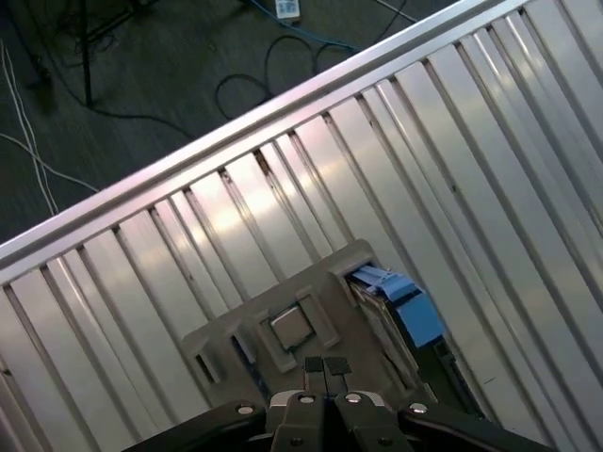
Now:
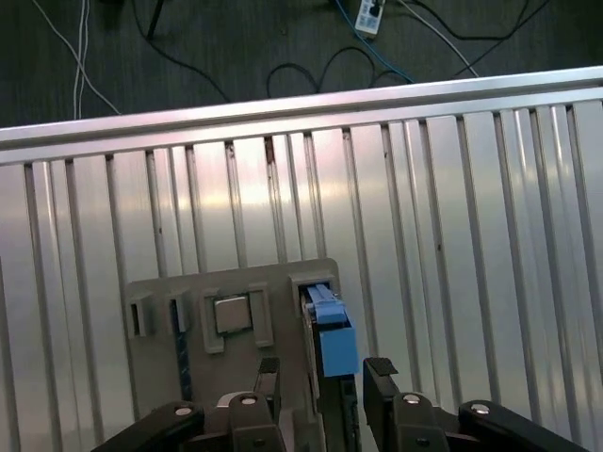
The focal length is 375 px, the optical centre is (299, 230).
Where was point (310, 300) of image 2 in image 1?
[366, 284]
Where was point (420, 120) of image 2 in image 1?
[390, 78]
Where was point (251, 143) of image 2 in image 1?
[242, 162]
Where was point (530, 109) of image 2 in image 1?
[487, 27]
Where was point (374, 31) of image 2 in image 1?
[296, 14]
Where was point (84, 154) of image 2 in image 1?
[92, 236]
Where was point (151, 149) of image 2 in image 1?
[152, 205]
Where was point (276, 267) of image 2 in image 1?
[313, 268]
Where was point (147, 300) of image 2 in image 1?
[207, 347]
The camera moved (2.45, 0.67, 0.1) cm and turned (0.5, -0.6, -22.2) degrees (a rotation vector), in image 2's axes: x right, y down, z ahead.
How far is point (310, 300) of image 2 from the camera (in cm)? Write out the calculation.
In image 1: (366, 284)
Lens distortion: small
Corrected for the turn = (366, 284) rotated by (-0.5, 0.6, 22.2) degrees = (344, 309)
Shift in x = 344 - 310 = 34 px
Pixels from centre = 344 - 299 = 45 px
Depth = (focal length * move right - pixels from centre * move ahead) / shift = (375 * 2.45 - 45 * 0.1) / 34 = (918.75 - 4.5) / 34 = 914.25 / 34 = 26.9 cm
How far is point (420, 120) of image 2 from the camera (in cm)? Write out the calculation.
In image 1: (390, 78)
Lens distortion: small
Corrected for the turn = (390, 78) rotated by (-0.5, 0.6, 22.2) degrees = (444, 128)
Shift in x = 444 - 420 = 24 px
Pixels from centre = 444 - 299 = 145 px
Depth = (focal length * move right - pixels from centre * move ahead) / shift = (375 * 2.45 - 145 * 0.1) / 24 = (918.75 - 14.5) / 24 = 904.25 / 24 = 37.7 cm
